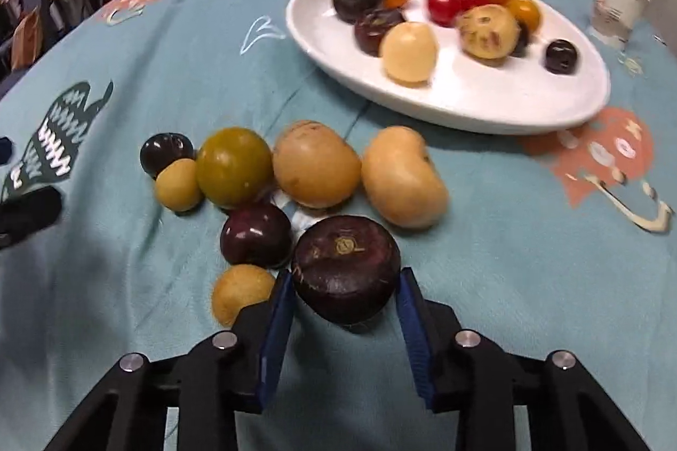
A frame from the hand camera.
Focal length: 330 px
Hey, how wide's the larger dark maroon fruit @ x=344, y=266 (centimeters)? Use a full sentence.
Width-wise, the larger dark maroon fruit @ x=344, y=266 comes in at 4 cm.

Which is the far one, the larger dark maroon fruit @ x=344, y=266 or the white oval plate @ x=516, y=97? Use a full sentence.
Between the larger dark maroon fruit @ x=344, y=266 and the white oval plate @ x=516, y=97, the more distant from the lens is the white oval plate.

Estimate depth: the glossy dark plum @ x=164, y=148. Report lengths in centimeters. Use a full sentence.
In this image, the depth of the glossy dark plum @ x=164, y=148 is roughly 15 cm.

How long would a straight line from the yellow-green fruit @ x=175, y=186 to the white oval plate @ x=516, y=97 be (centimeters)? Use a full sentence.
The white oval plate @ x=516, y=97 lies at a distance from the yellow-green fruit @ x=175, y=186 of about 22 cm.

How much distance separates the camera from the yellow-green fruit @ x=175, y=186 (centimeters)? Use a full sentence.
The yellow-green fruit @ x=175, y=186 lies at roughly 15 cm from the camera.

